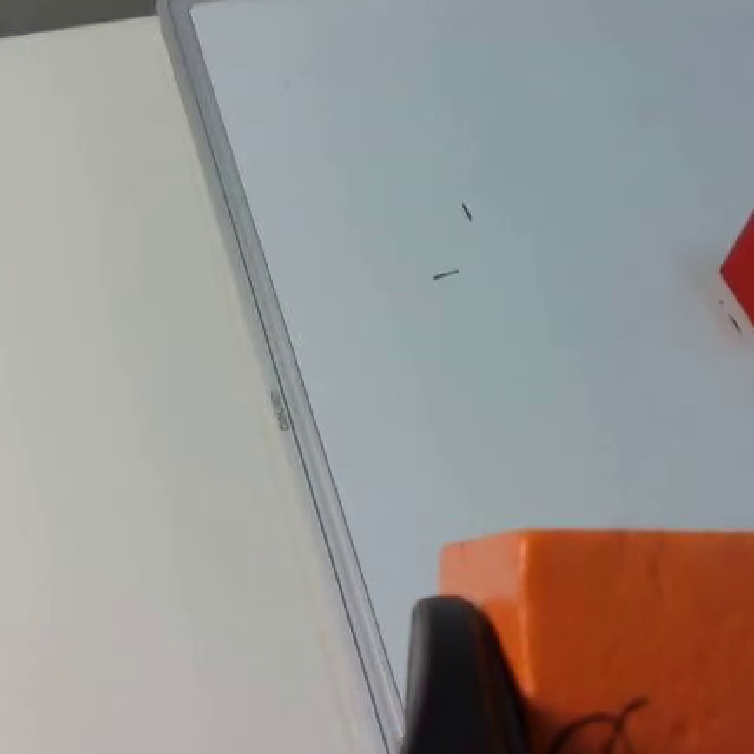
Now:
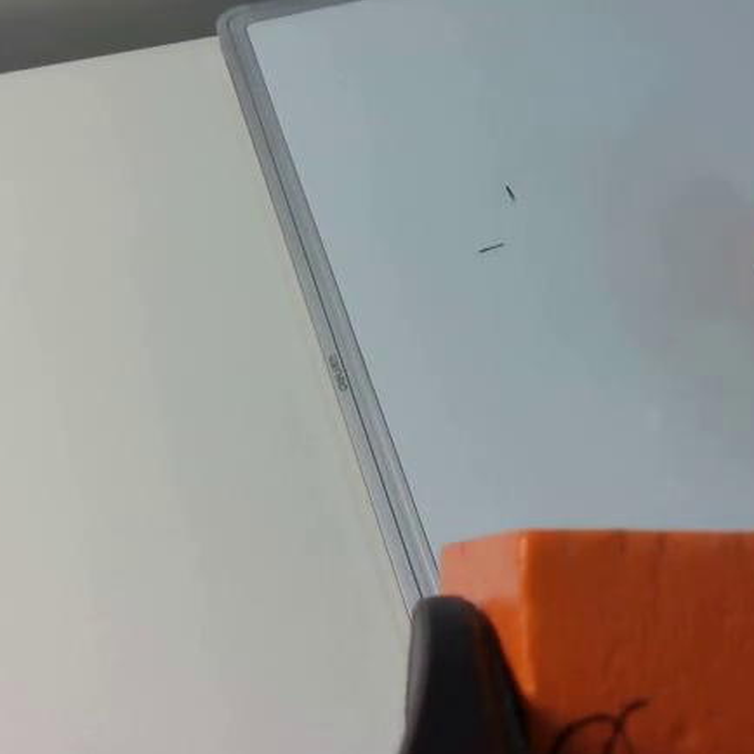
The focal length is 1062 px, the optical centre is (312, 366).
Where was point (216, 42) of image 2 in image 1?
[155, 24]
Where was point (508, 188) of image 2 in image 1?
[465, 208]
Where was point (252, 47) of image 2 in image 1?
[195, 32]
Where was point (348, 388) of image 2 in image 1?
[290, 428]
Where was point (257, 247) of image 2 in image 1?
[197, 264]
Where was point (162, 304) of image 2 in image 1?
[93, 327]
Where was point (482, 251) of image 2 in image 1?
[434, 278]
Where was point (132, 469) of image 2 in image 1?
[57, 516]
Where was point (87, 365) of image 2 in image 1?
[10, 395]
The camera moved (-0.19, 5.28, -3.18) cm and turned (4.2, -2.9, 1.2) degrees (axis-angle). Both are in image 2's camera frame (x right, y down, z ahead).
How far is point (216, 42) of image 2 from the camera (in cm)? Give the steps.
In image 1: (155, 24)
Lens distortion: small
Without the rotation = (155, 24) rotated by (-4.2, 2.9, -1.2) degrees = (206, 113)
Disparity in y = 113 − 42 = 71 px
Pixels from centre = 113 − 366 = -253 px
Depth = (focal length × move down − pixels from centre × move ahead) / disparity = (1062 × 5.28 − (-253) × (-3.18)) / 71 = (5607.36 − 804.54) / 71 = 4802.82 / 71 = 67.6 cm
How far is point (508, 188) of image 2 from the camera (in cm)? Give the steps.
In image 1: (465, 208)
Lens distortion: small
Without the rotation = (465, 208) rotated by (-4.2, 2.9, -1.2) degrees = (516, 282)
Disparity in y = 282 − 188 = 94 px
Pixels from centre = 282 − 366 = -84 px
Depth = (focal length × move down − pixels from centre × move ahead) / disparity = (1062 × 5.28 − (-84) × (-3.18)) / 94 = (5607.36 − 267.12) / 94 = 5340.24 / 94 = 56.8 cm
